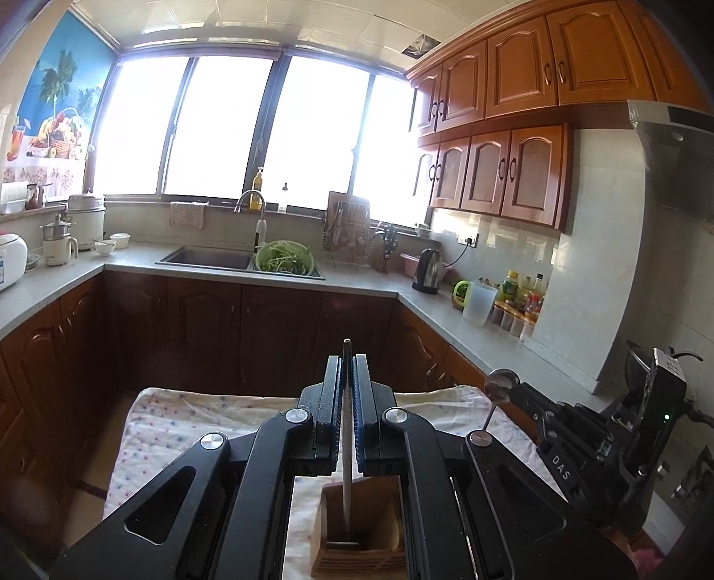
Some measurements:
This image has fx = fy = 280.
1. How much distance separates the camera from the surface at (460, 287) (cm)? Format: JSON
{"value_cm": 107}
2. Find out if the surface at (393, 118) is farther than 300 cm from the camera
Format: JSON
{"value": false}
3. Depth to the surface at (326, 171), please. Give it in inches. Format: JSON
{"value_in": 69}
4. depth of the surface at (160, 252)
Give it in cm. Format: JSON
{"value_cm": 123}
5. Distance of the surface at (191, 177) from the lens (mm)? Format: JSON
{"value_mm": 1540}
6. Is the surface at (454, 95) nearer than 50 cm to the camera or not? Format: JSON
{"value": false}
